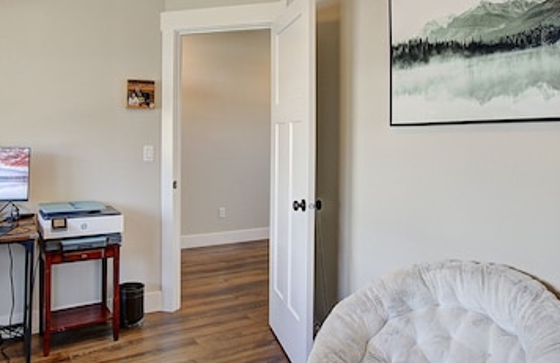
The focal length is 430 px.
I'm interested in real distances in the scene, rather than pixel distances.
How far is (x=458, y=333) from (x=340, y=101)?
1372mm

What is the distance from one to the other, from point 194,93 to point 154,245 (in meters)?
2.20

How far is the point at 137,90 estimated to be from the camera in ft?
10.2

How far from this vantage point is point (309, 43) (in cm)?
222

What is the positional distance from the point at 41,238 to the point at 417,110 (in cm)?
222

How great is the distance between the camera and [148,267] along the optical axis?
3308 millimetres

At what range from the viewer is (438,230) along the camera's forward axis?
1.92 metres

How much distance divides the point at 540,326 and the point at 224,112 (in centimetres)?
421

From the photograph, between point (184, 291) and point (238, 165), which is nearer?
point (184, 291)

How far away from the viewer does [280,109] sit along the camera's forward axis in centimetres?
273

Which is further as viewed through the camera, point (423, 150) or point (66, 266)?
point (66, 266)

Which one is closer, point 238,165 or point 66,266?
point 66,266

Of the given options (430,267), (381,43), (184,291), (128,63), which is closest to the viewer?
(430,267)

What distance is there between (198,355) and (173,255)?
2.72ft

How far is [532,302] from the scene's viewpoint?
1.46m

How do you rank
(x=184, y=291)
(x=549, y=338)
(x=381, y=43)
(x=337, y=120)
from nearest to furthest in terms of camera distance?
(x=549, y=338), (x=381, y=43), (x=337, y=120), (x=184, y=291)

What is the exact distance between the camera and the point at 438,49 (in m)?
1.79

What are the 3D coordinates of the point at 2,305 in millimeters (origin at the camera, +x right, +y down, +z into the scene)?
(-1845, 812, 2788)

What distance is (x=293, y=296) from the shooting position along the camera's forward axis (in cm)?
256

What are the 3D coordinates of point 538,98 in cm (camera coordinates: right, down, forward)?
(84, -28, 147)

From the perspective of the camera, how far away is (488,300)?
1575 mm

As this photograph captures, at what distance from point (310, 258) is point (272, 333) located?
95 cm

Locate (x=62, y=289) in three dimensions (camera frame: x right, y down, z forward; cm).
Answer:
(-154, 75, 299)
